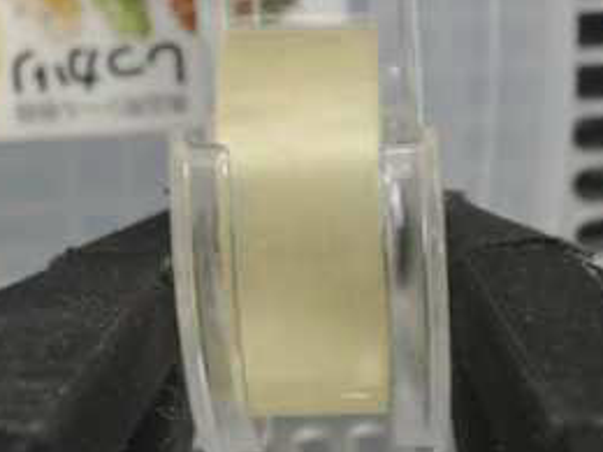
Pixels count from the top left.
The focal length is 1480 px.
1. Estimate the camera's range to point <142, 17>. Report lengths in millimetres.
310
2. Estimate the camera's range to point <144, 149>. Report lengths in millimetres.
319
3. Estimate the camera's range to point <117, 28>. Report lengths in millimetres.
311
